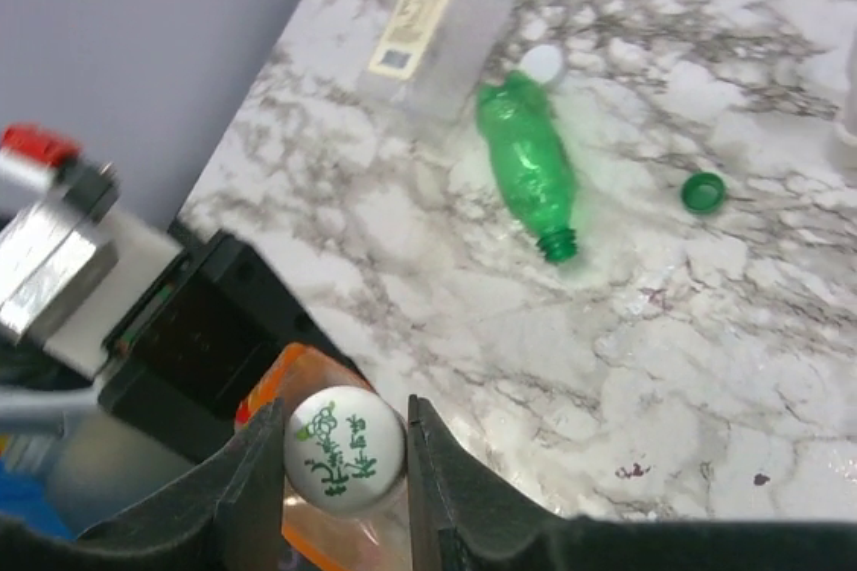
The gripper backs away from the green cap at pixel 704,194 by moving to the left.
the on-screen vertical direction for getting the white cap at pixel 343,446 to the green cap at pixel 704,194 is up
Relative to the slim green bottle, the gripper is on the left.
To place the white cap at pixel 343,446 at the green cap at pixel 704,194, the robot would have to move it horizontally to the right in the image.
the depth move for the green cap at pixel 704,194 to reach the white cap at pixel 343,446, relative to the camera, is closer
